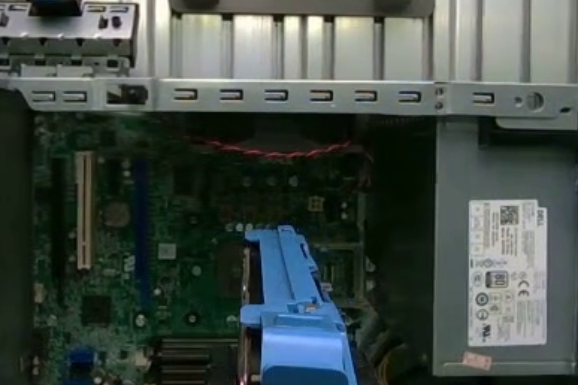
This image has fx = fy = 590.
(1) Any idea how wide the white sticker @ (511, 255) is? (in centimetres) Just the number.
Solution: 4.3
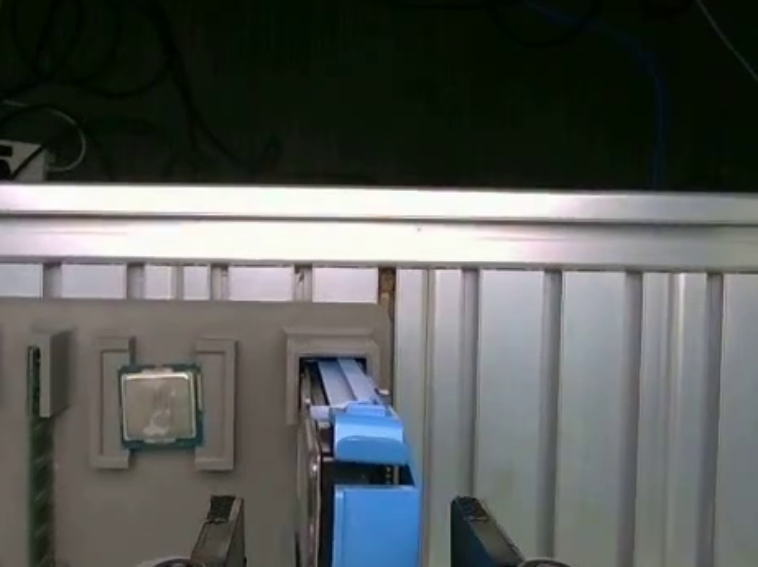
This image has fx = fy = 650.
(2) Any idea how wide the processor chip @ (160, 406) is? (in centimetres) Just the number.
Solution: 3.5
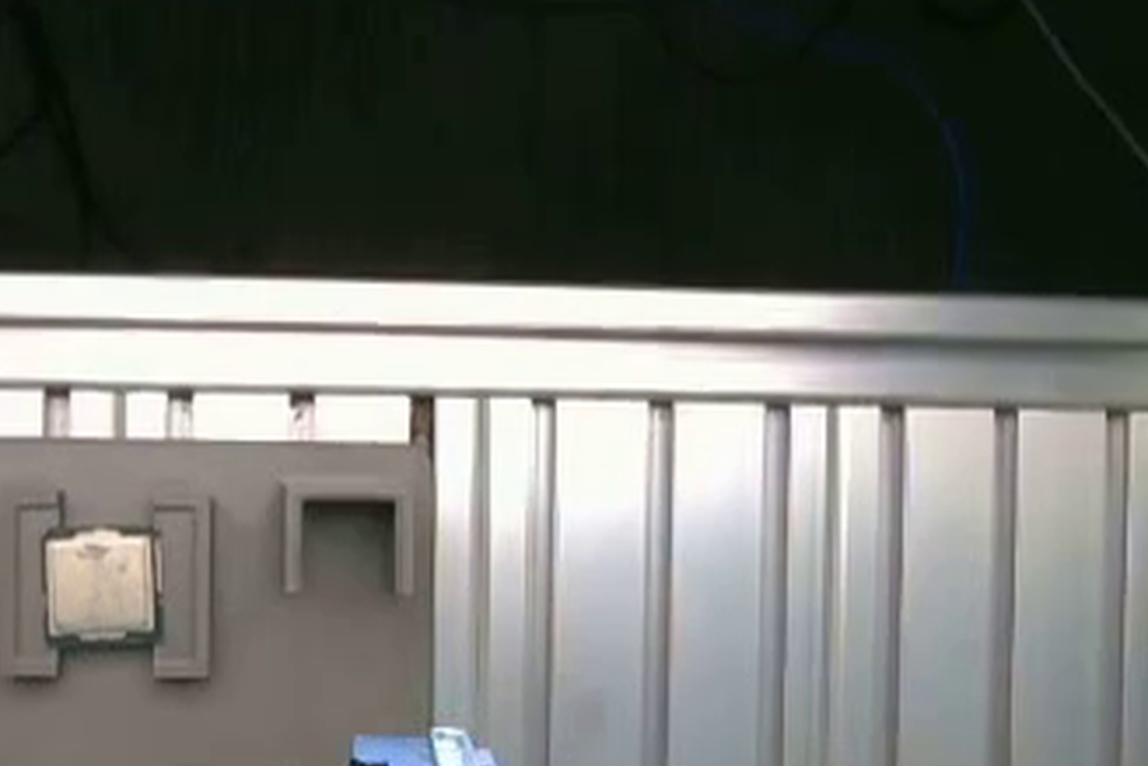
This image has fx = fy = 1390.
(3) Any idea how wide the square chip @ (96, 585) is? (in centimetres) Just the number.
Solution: 3.4
